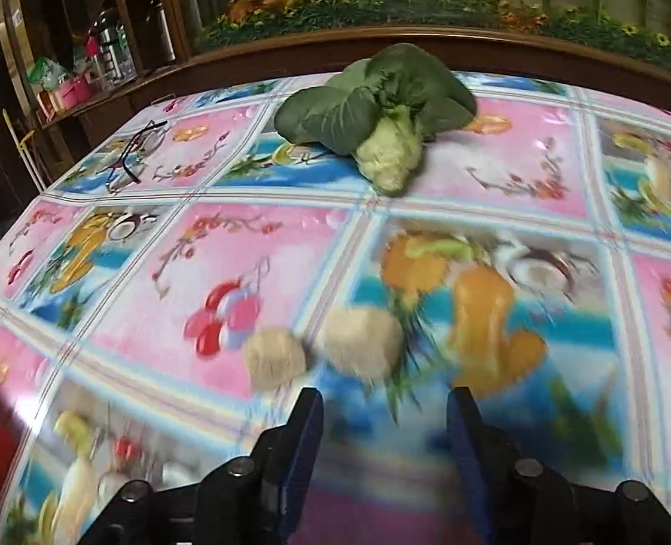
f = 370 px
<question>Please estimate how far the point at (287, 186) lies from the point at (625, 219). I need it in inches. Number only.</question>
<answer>8.4</answer>
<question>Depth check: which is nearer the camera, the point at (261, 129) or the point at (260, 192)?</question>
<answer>point at (260, 192)</answer>
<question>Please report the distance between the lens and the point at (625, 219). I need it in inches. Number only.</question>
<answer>6.6</answer>
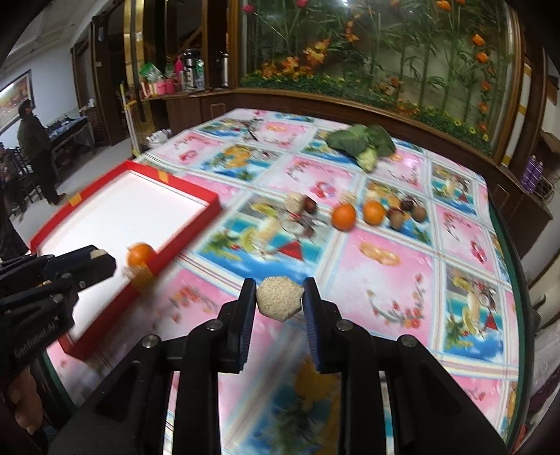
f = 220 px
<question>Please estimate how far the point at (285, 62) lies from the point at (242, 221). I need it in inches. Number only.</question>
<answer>47.4</answer>
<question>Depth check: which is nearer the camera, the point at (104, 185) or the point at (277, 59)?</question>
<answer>point at (104, 185)</answer>
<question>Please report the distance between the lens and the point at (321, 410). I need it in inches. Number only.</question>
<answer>4.5</answer>
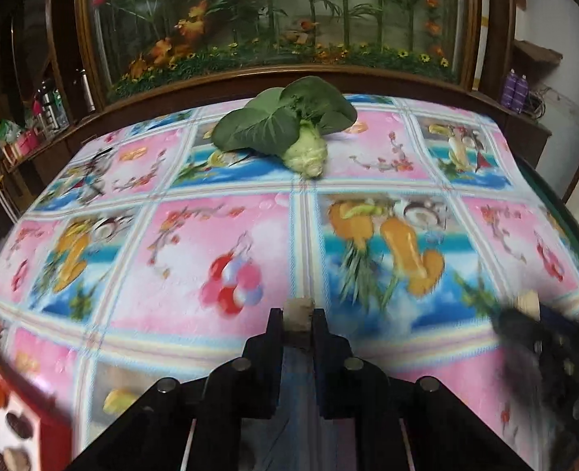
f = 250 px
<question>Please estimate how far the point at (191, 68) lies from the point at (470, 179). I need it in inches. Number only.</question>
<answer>41.8</answer>
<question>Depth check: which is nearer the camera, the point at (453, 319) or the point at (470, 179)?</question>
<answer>point at (453, 319)</answer>
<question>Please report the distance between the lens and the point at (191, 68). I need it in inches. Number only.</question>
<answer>32.0</answer>
